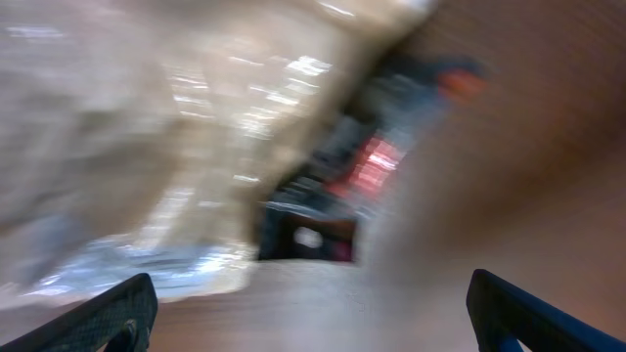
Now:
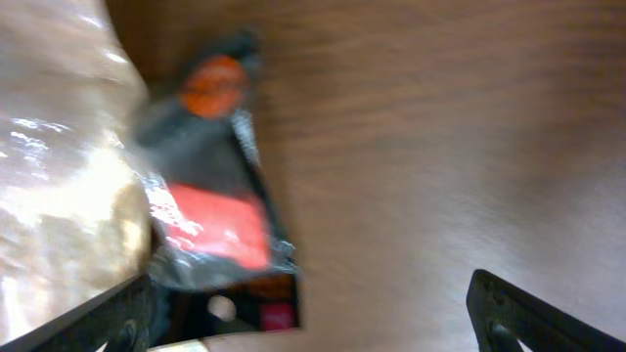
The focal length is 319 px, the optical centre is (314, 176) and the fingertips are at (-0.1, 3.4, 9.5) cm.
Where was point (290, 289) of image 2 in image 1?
[350, 234]
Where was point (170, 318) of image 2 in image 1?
[280, 238]
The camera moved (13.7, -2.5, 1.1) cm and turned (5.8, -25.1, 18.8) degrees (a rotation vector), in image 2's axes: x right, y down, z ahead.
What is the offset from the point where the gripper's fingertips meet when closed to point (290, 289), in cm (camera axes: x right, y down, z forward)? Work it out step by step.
Same point in image 1: (350, 234)
Lens distortion: small
Corrected for the turn = (350, 234) rotated by (-5.8, 25.1, -18.8) degrees = (538, 238)
Parallax in x = 538 - 290 = 248 px
Pixels from centre = 538 - 314 = 224 px
Depth = (focal length · move right - pixels from centre · move ahead) / parallax = (319 · 13.7 - 224 · 1.1) / 248 = (4370.3 - 246.4) / 248 = 4123.9 / 248 = 16.6 cm
Right of the camera = (x - centre x) · depth / focal length = (290 - 314) · 16.6 / 319 = -1.2 cm
Down from the camera = (y - centre y) · depth / focal length = (289 - 176) · 16.6 / 319 = 5.9 cm
From the fingertips = (right, down, depth) - fingertips = (-1.2, 5.9, 16.6) - (-0.1, 3.4, 9.5) = (-1.1, 2.5, 7.1) cm
Between the fingers? no
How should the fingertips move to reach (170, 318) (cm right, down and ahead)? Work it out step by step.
Same point in image 1: (280, 238)
Lens distortion: small
Corrected for the turn = (280, 238) rotated by (-5.8, 25.1, -18.8) degrees = (453, 262)
Parallax in x = 453 - 170 = 283 px
Pixels from centre = 453 - 314 = 139 px
Depth = (focal length · move right - pixels from centre · move ahead) / parallax = (319 · 13.7 - 139 · 1.1) / 283 = (4370.3 - 152.9) / 283 = 4217.4 / 283 = 14.9 cm
Right of the camera = (x - centre x) · depth / focal length = (170 - 314) · 14.9 / 319 = -6.7 cm
Down from the camera = (y - centre y) · depth / focal length = (318 - 176) · 14.9 / 319 = 6.6 cm
From the fingertips = (right, down, depth) - fingertips = (-6.7, 6.6, 14.9) - (-0.1, 3.4, 9.5) = (-6.6, 3.2, 5.4) cm
Between the fingers? no
